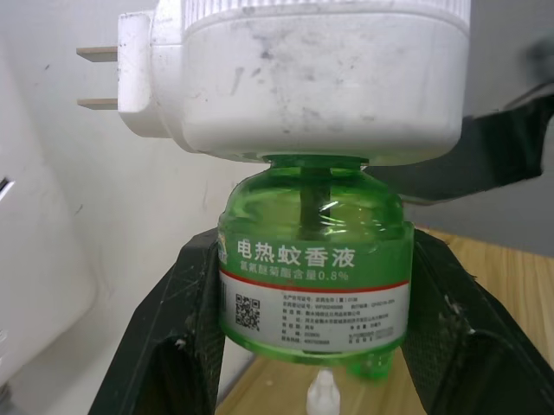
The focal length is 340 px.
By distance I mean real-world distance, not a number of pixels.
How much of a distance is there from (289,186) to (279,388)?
0.267 metres

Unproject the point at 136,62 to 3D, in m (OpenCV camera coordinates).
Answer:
(-0.027, -0.027, 0.063)

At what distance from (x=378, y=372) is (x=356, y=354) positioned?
265mm

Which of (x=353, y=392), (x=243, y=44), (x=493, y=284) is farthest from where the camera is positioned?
(x=493, y=284)

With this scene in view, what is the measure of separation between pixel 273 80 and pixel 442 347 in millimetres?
56

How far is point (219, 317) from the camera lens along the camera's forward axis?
7.1 cm

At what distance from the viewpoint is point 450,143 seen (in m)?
0.059

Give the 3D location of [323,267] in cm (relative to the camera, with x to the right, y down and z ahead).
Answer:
(0.8, 1.1, 6.1)

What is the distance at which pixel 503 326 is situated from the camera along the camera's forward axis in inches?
2.33

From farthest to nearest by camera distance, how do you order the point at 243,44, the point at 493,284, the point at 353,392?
the point at 493,284 → the point at 353,392 → the point at 243,44

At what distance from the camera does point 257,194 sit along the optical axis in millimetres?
65

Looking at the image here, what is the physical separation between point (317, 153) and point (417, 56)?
2.2 cm

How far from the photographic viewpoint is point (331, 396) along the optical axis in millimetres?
251

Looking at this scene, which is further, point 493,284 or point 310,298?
point 493,284

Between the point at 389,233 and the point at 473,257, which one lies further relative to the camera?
the point at 473,257

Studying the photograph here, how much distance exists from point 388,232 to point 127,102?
0.184 ft

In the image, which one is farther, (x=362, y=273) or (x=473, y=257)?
(x=473, y=257)

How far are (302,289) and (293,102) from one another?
1.27 inches

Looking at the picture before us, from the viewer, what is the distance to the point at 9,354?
10.5 centimetres

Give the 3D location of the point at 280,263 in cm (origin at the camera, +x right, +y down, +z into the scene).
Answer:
(0.1, 1.0, 6.2)

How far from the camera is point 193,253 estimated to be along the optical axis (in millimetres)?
75

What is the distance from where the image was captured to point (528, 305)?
0.368 metres

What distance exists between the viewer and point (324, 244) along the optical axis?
61mm
